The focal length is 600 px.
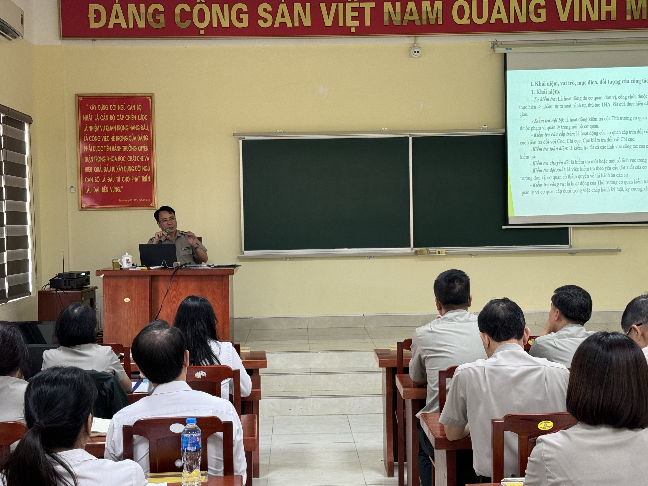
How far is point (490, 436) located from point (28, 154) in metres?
5.72

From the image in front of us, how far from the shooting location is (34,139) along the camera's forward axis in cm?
632

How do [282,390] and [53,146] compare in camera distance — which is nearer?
[282,390]

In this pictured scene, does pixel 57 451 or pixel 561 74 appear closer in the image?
pixel 57 451

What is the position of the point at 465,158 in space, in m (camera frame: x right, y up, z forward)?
(1.55, 0.93, 6.55)

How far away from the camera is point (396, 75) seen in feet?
21.4

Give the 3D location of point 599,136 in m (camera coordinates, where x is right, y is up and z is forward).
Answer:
(2.97, 1.15, 6.45)

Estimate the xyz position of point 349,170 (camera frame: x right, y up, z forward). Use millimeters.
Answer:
(285, 790, 6550)

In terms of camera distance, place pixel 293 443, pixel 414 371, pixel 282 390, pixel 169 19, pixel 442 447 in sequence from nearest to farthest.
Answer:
1. pixel 442 447
2. pixel 414 371
3. pixel 293 443
4. pixel 282 390
5. pixel 169 19

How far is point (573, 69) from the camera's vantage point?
21.2 ft

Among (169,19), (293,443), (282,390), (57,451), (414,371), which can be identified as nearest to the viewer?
(57,451)

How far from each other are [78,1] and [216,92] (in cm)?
171

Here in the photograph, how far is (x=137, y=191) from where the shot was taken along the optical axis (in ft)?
21.3

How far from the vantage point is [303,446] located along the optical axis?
4.02 meters

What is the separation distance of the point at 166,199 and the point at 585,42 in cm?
486

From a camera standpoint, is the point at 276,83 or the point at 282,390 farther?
the point at 276,83

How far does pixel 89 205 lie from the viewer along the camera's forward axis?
21.2ft

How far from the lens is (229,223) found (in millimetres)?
6555

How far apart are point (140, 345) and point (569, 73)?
596 cm

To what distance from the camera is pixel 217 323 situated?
4.19m

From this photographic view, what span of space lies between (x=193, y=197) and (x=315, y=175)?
4.44 ft

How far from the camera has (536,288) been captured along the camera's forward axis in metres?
6.61

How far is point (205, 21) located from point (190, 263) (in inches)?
103
